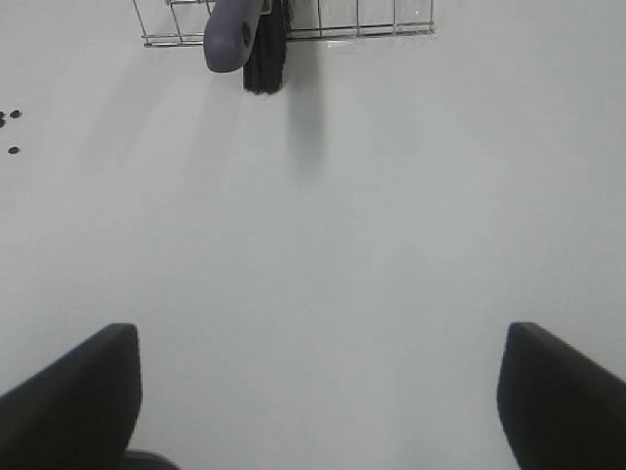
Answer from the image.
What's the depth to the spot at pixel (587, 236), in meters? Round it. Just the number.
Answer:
0.39
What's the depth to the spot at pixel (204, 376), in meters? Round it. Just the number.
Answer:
0.36
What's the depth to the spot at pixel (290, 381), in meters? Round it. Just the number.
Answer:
0.35
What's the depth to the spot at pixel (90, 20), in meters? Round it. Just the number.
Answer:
0.62
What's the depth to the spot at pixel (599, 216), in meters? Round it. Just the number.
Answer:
0.40
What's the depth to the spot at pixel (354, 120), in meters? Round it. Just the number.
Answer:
0.49
